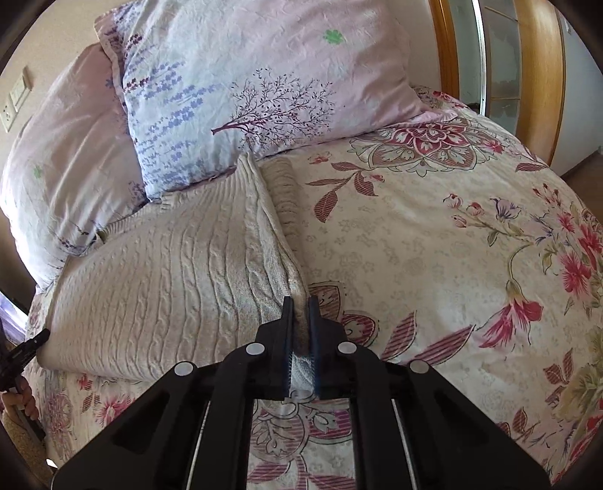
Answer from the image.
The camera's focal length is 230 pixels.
How far back is the bedspread at (x=432, y=245) relative to the point at (x=223, y=404), as seen by the camera? 8.7 centimetres
How far back is the point at (x=214, y=110) relative to the point at (x=295, y=309), as seen by the camera? 9.8 centimetres
How far back is the point at (x=326, y=179) relative to the point at (x=461, y=214), as seen by the camera? 7.2 centimetres
What is the depth value of the point at (x=380, y=258)? 14.5 centimetres
how far away is the point at (x=191, y=133) from the camera in this shot 22.8 centimetres
